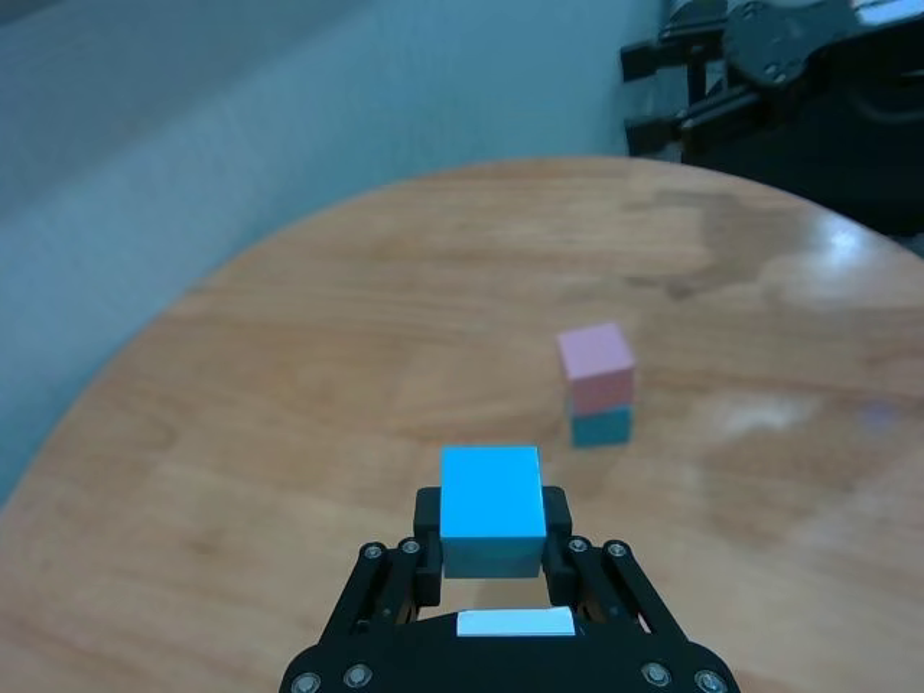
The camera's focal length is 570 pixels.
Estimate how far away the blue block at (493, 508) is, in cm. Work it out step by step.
True size ≈ 3.8 cm
Endpoints: (493, 446), (493, 576)
Size in pixels = 576 - 446 = 130 px
Depth = focal length · true size / size in pixels = 570 · 3.8 / 130 = 16.7 cm
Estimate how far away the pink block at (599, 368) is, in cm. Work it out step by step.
True size ≈ 4.1 cm
Endpoints: (590, 326), (608, 409)
Size in pixels = √((608 - 590)² + (409 - 326)²) = 85 px
Depth = focal length · true size / size in pixels = 570 · 4.1 / 85 = 27.5 cm
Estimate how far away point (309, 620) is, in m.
0.27
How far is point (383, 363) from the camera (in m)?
0.38
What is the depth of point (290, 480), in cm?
32.7
